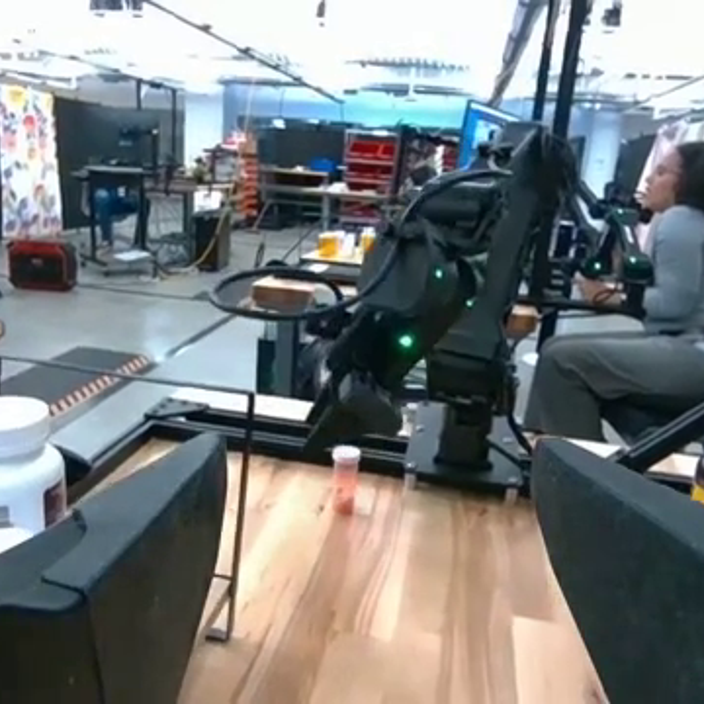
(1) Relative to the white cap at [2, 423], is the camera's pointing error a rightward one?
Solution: yes
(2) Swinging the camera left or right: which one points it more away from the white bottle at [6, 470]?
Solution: right
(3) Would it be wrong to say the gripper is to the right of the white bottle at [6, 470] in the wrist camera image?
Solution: no
